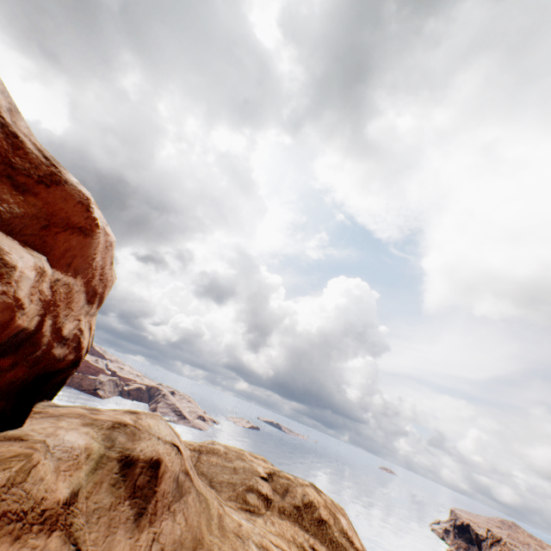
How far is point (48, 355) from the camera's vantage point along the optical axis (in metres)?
3.85

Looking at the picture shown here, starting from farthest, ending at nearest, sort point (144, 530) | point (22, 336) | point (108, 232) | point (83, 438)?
point (108, 232) > point (83, 438) > point (144, 530) > point (22, 336)

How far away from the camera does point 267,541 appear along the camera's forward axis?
4812 millimetres

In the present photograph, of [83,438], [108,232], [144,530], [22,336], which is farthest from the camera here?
[108,232]

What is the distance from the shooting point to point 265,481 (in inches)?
276

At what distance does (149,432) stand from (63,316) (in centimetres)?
273

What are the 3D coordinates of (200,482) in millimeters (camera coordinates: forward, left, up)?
(5559, 1520, -4178)

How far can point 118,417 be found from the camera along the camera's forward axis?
518cm

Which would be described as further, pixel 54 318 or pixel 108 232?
pixel 108 232

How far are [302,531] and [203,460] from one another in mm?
3052

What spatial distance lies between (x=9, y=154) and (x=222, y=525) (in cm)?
643

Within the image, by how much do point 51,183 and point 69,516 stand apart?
4.31 m

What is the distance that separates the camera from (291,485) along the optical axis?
718 cm

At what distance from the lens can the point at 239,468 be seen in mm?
7367

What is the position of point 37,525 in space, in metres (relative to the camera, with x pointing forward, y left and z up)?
(2.68, 2.31, -2.43)

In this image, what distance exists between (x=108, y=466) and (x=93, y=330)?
260 cm

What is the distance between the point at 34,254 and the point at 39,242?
0.30 m

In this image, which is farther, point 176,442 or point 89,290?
point 176,442

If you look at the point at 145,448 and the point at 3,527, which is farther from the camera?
the point at 145,448

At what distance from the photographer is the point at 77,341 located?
4.57 meters

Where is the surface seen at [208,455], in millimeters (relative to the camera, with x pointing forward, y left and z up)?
(7816, 1893, -5117)

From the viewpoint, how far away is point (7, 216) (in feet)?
11.0

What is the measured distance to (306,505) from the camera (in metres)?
6.68
